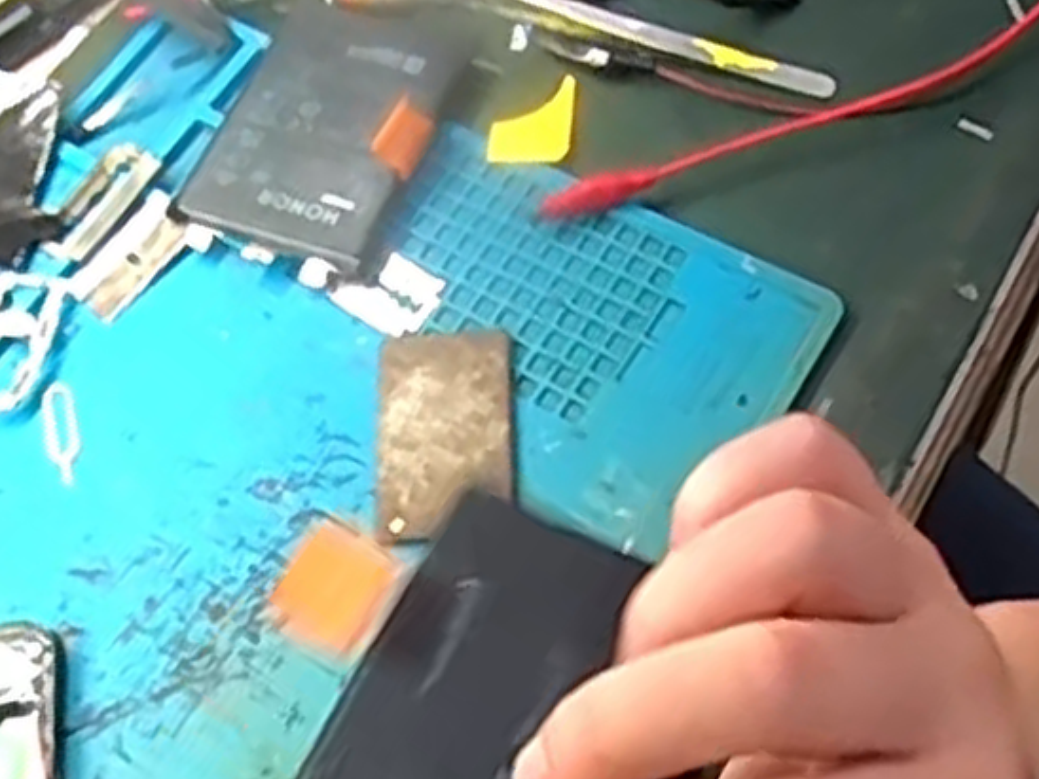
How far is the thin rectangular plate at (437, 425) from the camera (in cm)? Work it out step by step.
Edges: (423, 333), (423, 542)
Actual size ≈ 5.7 cm
Size in the image = 542 − 333 = 209 px
Focal length ≈ 1310 px
Distance from the camera = focal length × actual size ÷ size in the image = 1310 × 5.7 ÷ 209 = 35.7 cm
